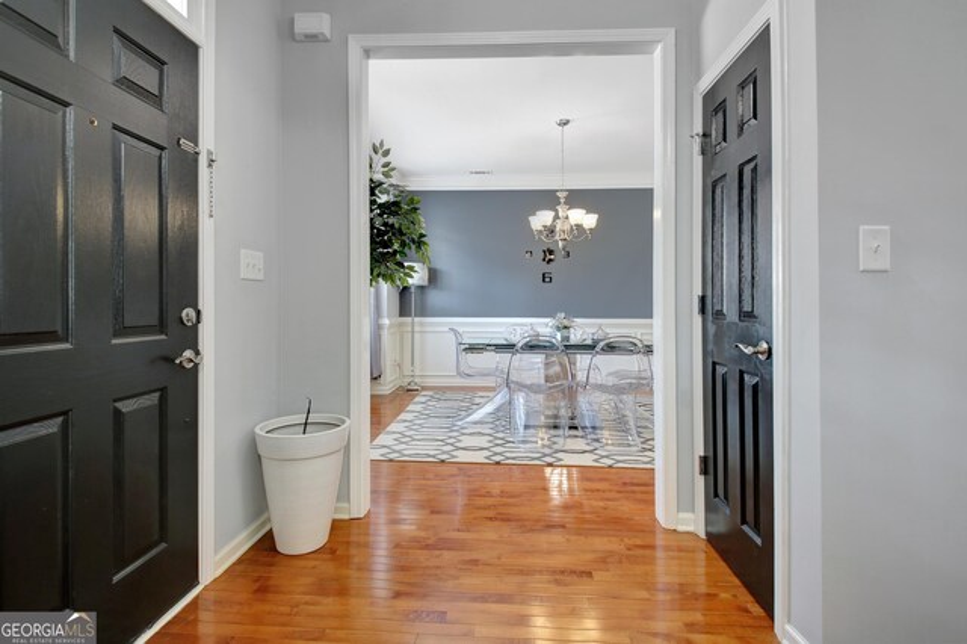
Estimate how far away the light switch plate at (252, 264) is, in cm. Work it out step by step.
Edge pixels: (252, 249), (252, 280)
Real span ≈ 13.7 cm
Apparent span = 280 − 249 = 31 px
Focal length ≈ 490 px
Depth = focal length × real span ÷ apparent span = 490 × 13.7 ÷ 31 = 216.5 cm
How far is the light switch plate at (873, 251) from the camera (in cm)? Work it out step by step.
Edge pixels: (874, 225), (874, 272)
Real span ≈ 12.7 cm
Apparent span = 272 − 225 = 47 px
Depth = focal length × real span ÷ apparent span = 490 × 12.7 ÷ 47 = 132.4 cm
